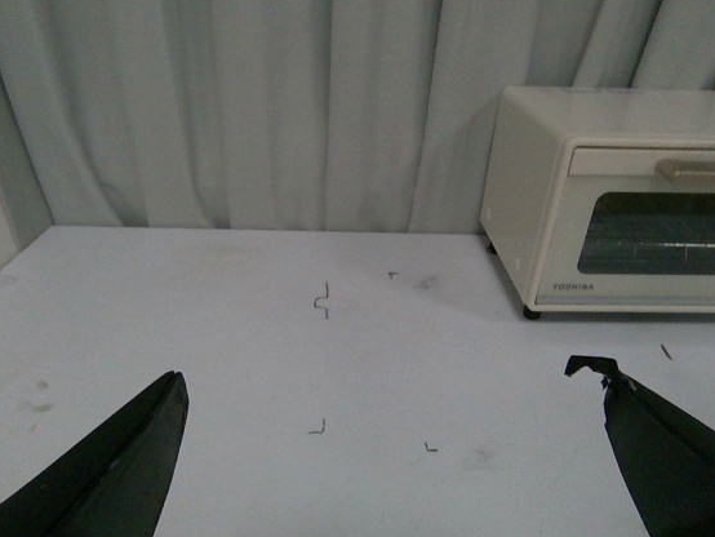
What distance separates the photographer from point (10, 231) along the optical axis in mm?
615

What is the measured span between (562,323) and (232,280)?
370mm

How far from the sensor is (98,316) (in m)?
0.54

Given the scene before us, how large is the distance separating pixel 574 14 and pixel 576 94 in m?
0.09

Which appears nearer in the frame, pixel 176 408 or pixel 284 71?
pixel 176 408

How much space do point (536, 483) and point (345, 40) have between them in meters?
0.46

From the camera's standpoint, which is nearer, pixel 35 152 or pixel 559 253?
pixel 559 253

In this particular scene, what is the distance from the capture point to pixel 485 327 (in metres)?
0.55

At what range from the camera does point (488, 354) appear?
0.51 m

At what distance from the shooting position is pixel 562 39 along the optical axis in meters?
0.57

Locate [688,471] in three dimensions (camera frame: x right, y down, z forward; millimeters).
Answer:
(51, 31, 80)

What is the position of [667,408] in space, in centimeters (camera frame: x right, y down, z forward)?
(5.1, 2.3, 8.7)

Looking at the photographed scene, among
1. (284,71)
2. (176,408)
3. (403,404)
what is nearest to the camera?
(176,408)

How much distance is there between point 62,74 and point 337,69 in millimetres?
312

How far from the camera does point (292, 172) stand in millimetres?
639

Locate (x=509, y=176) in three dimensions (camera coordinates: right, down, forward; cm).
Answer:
(16.2, -9.9, 55.8)

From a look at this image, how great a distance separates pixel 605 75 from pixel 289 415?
0.51 m

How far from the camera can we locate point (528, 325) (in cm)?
55.0

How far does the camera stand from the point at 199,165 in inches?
24.97

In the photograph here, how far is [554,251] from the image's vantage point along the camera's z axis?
0.48 m

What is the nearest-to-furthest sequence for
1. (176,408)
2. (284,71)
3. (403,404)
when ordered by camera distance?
(176,408), (403,404), (284,71)

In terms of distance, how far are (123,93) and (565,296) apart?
529 millimetres
